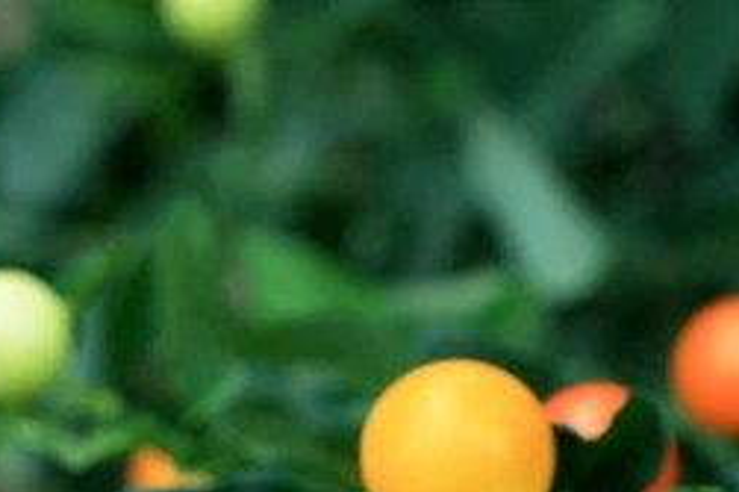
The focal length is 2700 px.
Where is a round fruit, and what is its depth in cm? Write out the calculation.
Location: (457, 455)
Edges: (363, 481), (549, 425)
Size in pixels = √((549 − 363)² + (481 − 425)²) = 194 px
True size ≈ 1.6 cm
Distance from the camera = focal length × true size / size in pixels = 2700 × 1.6 / 194 = 22.3 cm
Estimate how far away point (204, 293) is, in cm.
28.3
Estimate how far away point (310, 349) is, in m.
0.28
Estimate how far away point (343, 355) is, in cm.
28.6
